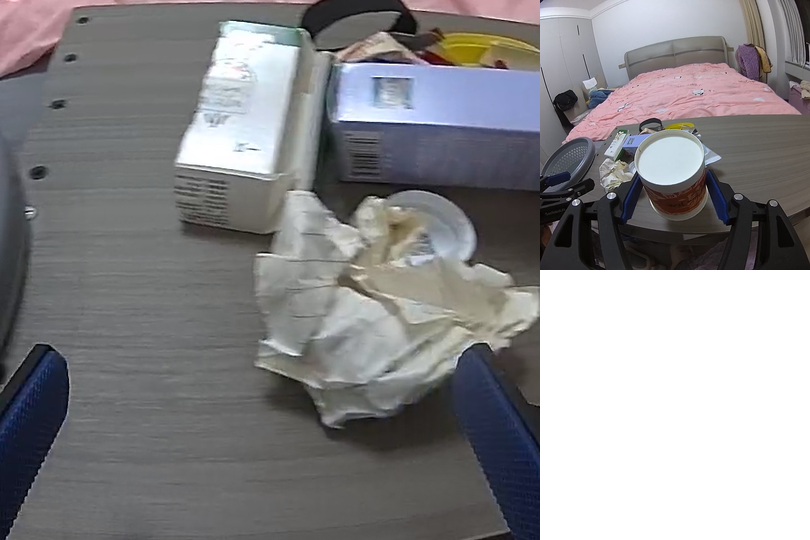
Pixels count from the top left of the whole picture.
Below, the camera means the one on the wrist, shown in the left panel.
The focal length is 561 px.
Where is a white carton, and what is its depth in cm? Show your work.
Position in the image: (236, 135)
Endpoints: (191, 122), (296, 132)
Span in pixels = sqrt((296 - 191)^2 + (132 - 122)^2) = 105 px
True span ≈ 4.1 cm
Depth = focal length * true span / span in pixels = 561 * 4.1 / 105 = 21.9 cm
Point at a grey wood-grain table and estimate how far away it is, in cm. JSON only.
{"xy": [168, 417], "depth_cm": 17.0}
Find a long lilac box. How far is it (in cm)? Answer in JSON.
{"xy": [504, 135], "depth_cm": 19.5}
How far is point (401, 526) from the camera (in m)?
0.15
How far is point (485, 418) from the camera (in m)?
0.10
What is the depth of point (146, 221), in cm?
22.0
